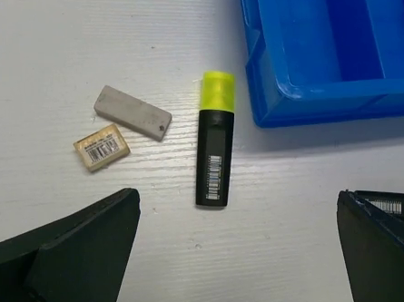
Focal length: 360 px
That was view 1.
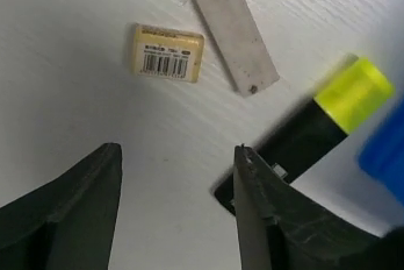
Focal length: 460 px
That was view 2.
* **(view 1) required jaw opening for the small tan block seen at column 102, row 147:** 3.4 centimeters
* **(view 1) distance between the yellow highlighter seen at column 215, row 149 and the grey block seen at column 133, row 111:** 7.0 centimeters
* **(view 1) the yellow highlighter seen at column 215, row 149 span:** 10.5 centimeters
